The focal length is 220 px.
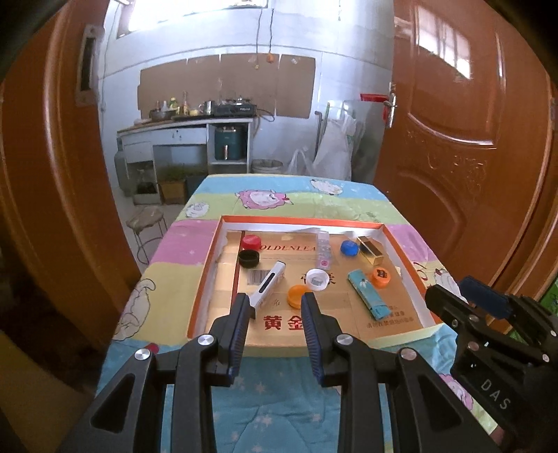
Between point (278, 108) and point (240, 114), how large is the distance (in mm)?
592

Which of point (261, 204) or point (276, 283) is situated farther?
point (261, 204)

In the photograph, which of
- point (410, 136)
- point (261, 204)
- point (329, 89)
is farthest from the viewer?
point (329, 89)

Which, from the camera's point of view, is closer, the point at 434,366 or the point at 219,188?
the point at 434,366

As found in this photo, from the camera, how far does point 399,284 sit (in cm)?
28.6

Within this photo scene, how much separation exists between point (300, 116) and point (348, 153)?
2.648 feet

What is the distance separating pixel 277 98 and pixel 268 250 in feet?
6.292

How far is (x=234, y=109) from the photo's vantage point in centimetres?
130.7

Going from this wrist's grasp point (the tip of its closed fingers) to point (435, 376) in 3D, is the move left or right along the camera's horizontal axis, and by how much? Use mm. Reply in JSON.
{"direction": "right", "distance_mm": 57}

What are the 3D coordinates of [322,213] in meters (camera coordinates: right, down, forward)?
(0.096, -0.066, 0.449)

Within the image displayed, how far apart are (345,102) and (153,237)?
2077mm

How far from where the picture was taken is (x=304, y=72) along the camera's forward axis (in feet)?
4.972

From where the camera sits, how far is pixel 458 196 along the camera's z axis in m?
0.489

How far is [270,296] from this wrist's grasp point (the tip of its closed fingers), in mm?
134

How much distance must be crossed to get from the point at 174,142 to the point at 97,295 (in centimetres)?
162.4

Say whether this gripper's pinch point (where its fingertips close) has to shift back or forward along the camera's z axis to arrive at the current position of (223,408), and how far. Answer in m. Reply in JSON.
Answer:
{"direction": "forward", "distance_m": 0.020}

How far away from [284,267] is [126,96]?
2.591m

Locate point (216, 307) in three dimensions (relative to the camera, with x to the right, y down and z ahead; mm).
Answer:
(-73, 76, 243)

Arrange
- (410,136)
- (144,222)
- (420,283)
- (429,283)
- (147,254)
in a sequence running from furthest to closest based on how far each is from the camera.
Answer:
(147,254)
(144,222)
(410,136)
(429,283)
(420,283)

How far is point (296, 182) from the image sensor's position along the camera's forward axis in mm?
584

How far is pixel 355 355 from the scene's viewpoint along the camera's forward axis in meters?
0.067

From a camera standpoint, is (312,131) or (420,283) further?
(312,131)

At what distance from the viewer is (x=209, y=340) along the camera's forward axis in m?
0.076

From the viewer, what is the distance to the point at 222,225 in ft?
1.153

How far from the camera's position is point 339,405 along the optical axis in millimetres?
157

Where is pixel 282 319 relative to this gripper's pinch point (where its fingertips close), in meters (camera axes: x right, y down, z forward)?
(0.006, 0.053, 0.107)

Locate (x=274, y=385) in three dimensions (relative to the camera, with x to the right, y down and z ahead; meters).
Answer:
(-0.002, 0.137, 0.175)
